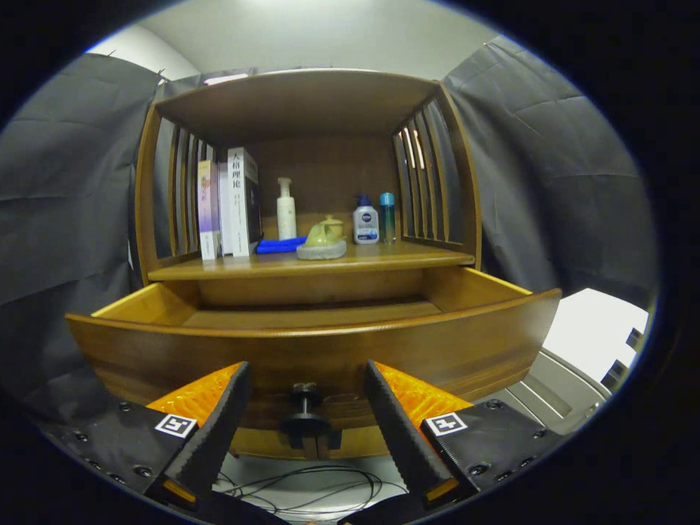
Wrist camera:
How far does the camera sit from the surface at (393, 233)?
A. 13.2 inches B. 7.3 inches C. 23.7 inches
C
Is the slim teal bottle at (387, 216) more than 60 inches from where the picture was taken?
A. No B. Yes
A
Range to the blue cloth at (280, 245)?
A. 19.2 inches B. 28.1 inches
A
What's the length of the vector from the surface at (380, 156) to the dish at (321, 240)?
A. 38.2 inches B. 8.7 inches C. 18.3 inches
C
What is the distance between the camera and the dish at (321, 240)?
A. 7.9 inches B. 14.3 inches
B
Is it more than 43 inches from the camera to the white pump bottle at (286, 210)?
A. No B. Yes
A
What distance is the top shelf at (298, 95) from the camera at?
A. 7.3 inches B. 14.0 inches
B
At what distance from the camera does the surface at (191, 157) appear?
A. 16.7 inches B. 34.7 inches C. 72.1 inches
A
